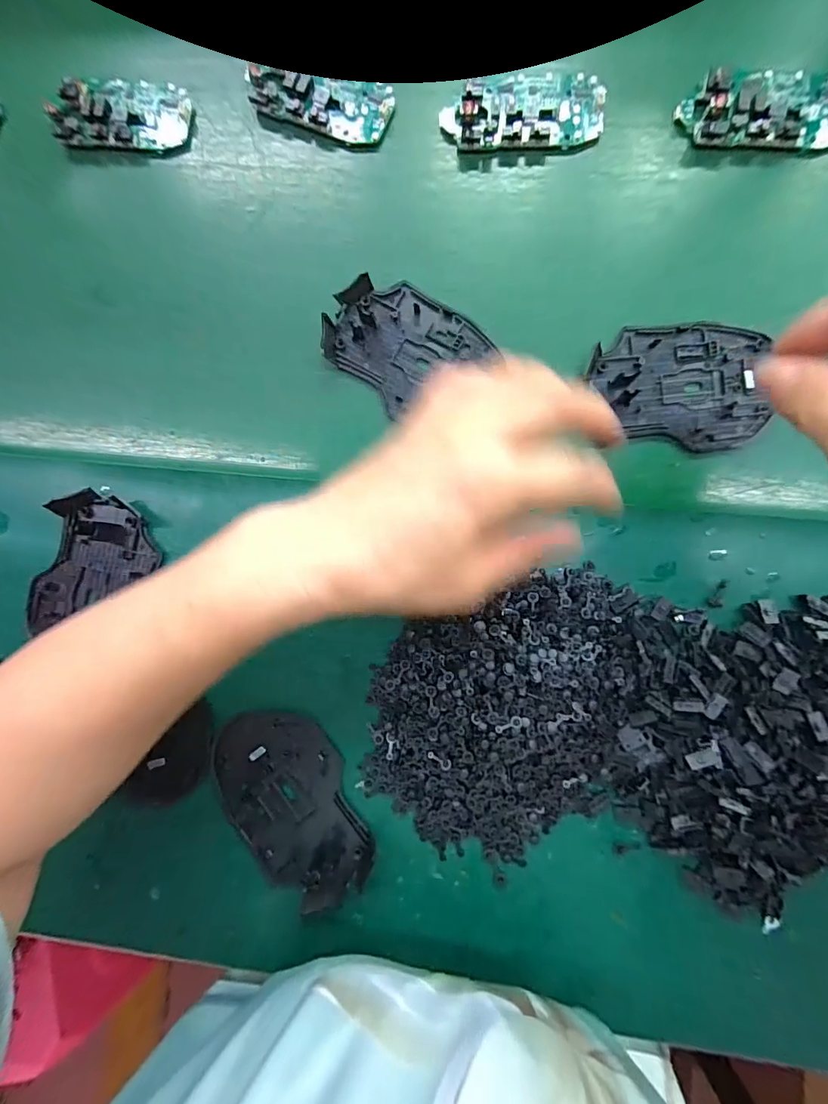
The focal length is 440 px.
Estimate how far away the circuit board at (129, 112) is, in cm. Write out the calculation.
Opposite edges: (44, 107), (195, 120)
True span ≈ 9.8 cm
Apparent span = sqrt((195 - 44)^2 + (120 - 107)^2) = 152 px
Depth = focal length * true span / apparent span = 440 * 9.8 / 152 = 28.4 cm
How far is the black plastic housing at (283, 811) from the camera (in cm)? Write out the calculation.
Opposite edges: (254, 710), (332, 909)
True span ≈ 12.7 cm
Apparent span = sqrt((332 - 254)^2 + (909 - 710)^2) = 214 px
Depth = focal length * true span / apparent span = 440 * 12.7 / 214 = 26.1 cm
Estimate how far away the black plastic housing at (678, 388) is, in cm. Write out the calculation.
Opposite edges: (584, 381), (754, 381)
True span ≈ 10.0 cm
Apparent span = 754 - 584 = 170 px
Depth = focal length * true span / apparent span = 440 * 10.0 / 170 = 25.9 cm
